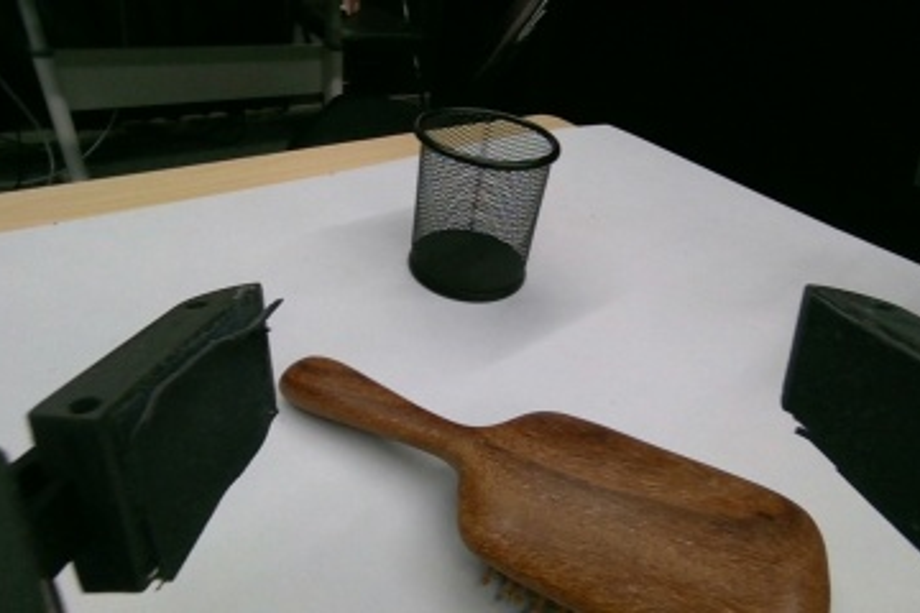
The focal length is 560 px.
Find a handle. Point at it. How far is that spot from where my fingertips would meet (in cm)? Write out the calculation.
Where the fingertips would meet: pixel (540, 343), depth ≈ 11.4 cm
Handle: pixel (325, 389), depth ≈ 25.8 cm
Forward = object depth - fingertip depth = 25.8 - 11.4 = 14.4 cm
Right of the fingertips ≈ -8.8 cm
Down from the fingertips ≈ 3.1 cm
Straight-line distance = sqrt(forward^2 + right^2 + down^2) = sqrt(14.4^2 + (-8.8)^2 + 3.1^2) = 17.2 cm
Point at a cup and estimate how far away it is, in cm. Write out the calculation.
Location: (476, 136)
Opposite edges: (480, 300), (488, 112)
Size in the image = sqrt((488 - 480)^2 + (300 - 112)^2) = 188 px
Real size ≈ 12.7 cm
Depth = focal length * real size / size in the image = 560 * 12.7 / 188 = 37.8 cm
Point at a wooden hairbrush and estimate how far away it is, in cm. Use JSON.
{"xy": [622, 529], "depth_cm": 20.0}
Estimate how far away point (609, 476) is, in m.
0.215
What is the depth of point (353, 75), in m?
2.139
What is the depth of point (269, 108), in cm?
217.3
